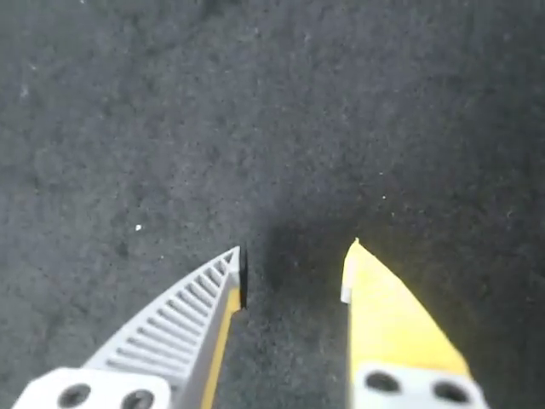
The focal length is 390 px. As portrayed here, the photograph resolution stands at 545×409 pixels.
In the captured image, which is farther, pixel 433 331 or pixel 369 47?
pixel 369 47

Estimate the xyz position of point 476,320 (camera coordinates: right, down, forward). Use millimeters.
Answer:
(71, 40, 129)

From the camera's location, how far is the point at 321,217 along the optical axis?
13.1cm

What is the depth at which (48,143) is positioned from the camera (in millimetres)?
140

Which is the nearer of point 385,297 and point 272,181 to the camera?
point 385,297

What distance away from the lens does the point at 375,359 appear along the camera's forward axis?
8.0 centimetres

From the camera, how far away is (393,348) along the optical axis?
0.269 ft

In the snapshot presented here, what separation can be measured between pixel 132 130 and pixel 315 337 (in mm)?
96

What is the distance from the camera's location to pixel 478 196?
125mm

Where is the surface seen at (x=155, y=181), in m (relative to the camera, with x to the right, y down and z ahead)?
(-0.038, -0.007, 0.136)

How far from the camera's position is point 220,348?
100 mm

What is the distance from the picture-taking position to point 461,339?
0.130 m

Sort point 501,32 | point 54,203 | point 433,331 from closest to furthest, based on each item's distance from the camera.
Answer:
point 433,331 → point 501,32 → point 54,203

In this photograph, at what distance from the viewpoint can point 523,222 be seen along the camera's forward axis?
12.4cm

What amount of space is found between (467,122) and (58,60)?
0.456 ft

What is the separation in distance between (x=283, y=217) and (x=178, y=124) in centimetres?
4.8

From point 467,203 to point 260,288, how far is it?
74 mm

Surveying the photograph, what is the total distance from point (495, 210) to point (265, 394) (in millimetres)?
100

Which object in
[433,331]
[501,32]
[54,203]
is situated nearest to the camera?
[433,331]

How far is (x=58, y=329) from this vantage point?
0.147m

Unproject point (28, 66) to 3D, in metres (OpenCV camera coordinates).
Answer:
(-0.083, -0.047, 0.137)

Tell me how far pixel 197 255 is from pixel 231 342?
0.034m
